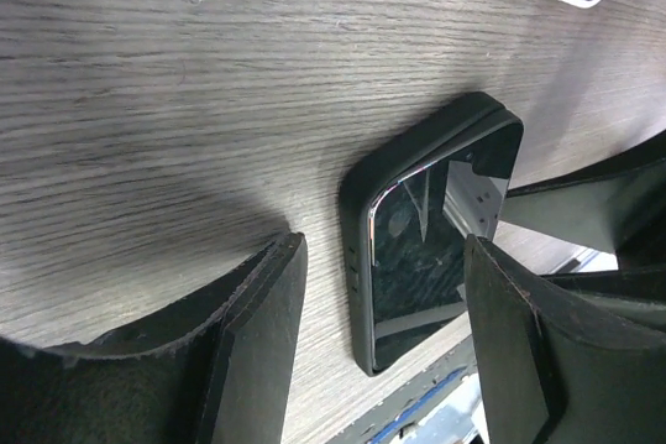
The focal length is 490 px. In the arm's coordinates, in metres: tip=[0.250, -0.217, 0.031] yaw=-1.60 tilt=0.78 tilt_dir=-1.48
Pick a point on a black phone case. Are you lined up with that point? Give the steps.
Black phone case: at (473, 115)
Where the gripper would land, going straight down: (361, 225)
Gap right in the picture ≈ 0.052 m
Gap up in the picture ≈ 0.017 m
Picture right, in the arm's axes = (cos(yaw), sin(yaw)) = (cos(-1.60), sin(-1.60)) = (-0.029, -1.000)
Picture up, in the arm's axes = (-sin(yaw), cos(yaw)) = (1.000, -0.029)
Move = gap right × picture right + gap up × picture up = 0.052 × (-0.029, -1.000) + 0.017 × (1.000, -0.029) = (0.015, -0.052) m
Goal = tip + move = (0.250, -0.217) + (0.015, -0.052) = (0.265, -0.269) m
Distance to move = √(0.015² + (-0.052)²) = 0.054 m
Lined up (within 0.02 m)? 0.054 ≥ 0.02, so no
